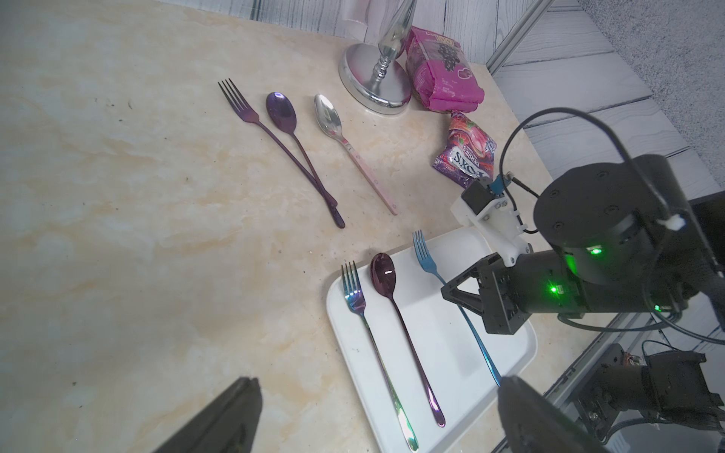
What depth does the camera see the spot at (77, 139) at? Approximately 247 millimeters.
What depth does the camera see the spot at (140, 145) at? Approximately 270 millimeters.
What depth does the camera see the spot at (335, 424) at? Approximately 252 millimeters.
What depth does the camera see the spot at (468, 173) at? Approximately 469 millimeters.
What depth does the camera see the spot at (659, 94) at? Approximately 566 millimeters.
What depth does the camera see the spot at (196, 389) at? Approximately 217 millimeters.
